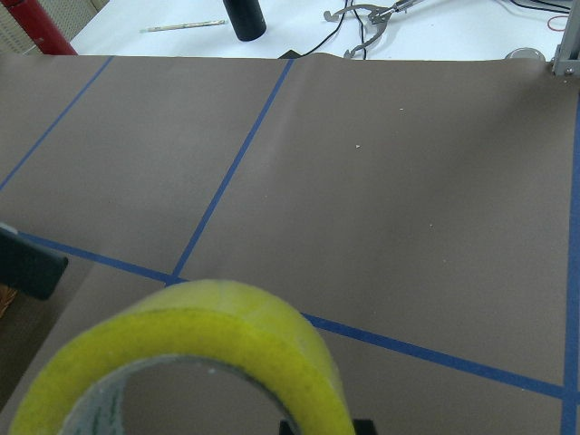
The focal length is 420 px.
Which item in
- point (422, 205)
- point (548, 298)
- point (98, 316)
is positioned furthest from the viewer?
point (98, 316)

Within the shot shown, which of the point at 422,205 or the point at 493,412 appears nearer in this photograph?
the point at 493,412

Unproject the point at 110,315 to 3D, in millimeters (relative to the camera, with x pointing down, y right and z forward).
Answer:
(117, -210, 487)

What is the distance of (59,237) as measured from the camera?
0.584 meters

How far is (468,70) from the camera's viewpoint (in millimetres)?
556

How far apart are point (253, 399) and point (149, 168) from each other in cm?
37.4

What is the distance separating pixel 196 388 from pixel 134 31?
1.008 meters

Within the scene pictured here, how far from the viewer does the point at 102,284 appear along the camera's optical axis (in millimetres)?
518

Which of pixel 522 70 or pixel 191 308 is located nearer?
pixel 191 308

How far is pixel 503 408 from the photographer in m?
0.336

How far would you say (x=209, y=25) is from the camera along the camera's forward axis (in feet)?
3.328

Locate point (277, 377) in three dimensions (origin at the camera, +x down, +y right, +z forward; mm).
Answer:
(40, -3, 103)

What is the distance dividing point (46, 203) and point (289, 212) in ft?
1.290

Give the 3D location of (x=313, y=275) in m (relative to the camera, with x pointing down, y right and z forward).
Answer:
(0.063, 0.025, 0.448)

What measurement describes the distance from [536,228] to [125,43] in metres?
1.049

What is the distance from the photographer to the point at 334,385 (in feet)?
0.348

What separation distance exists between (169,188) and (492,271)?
0.416m

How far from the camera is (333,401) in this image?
10.3cm

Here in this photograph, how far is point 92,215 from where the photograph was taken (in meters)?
0.593

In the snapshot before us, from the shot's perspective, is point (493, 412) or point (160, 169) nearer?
point (493, 412)

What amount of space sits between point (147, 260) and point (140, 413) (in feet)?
0.588

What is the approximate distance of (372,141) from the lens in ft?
1.741

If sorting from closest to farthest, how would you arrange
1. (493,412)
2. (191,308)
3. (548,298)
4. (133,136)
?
(191,308) < (493,412) < (548,298) < (133,136)
